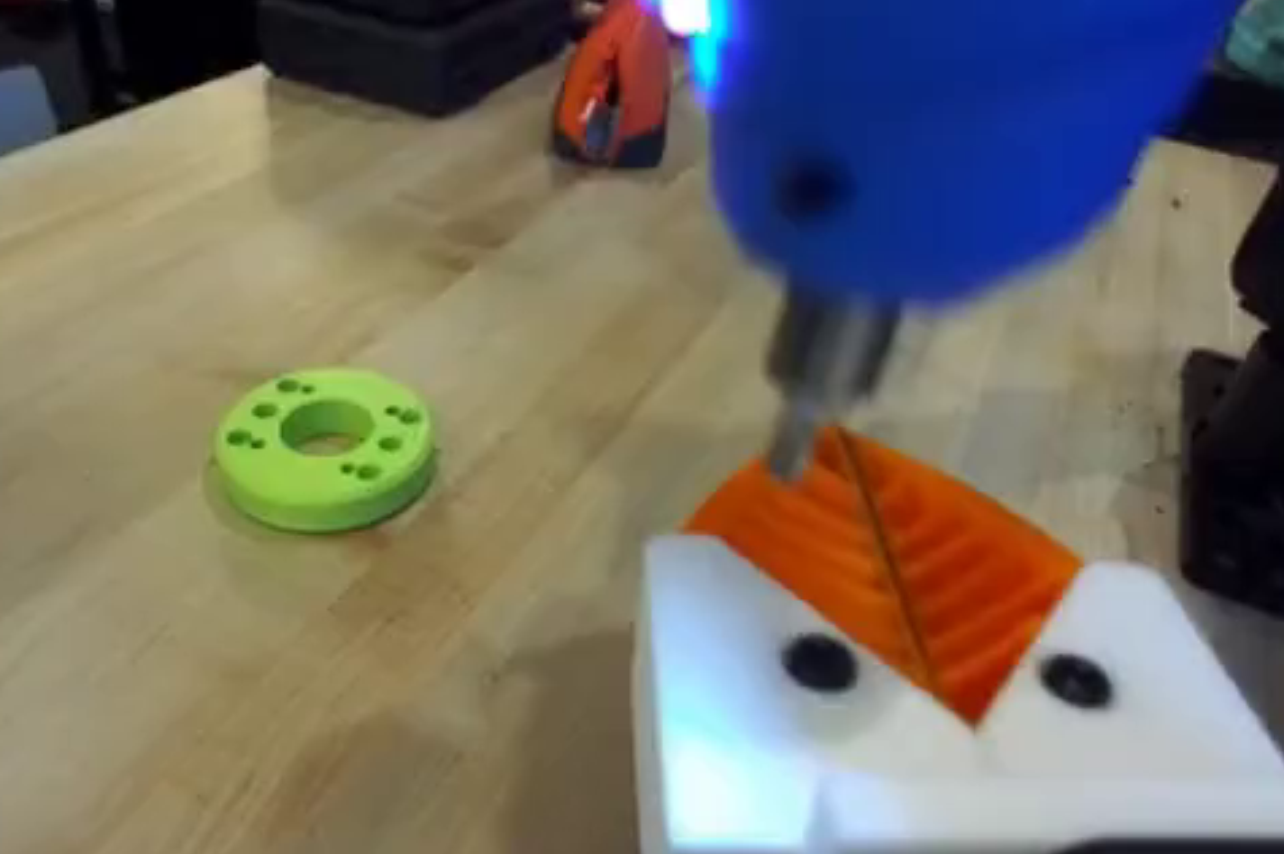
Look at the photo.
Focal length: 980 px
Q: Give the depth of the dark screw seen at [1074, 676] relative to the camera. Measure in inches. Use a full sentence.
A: The camera sees the dark screw seen at [1074, 676] at a depth of 4.5 inches.
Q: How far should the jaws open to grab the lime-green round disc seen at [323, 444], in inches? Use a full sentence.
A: In reality, the lime-green round disc seen at [323, 444] is 3.4 inches wide.
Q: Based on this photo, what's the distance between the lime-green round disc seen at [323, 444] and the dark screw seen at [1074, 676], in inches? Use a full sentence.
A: The distance from the lime-green round disc seen at [323, 444] to the dark screw seen at [1074, 676] is 14.2 inches.
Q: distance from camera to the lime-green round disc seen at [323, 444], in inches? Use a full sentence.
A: The distance from the camera to the lime-green round disc seen at [323, 444] is 16.9 inches.
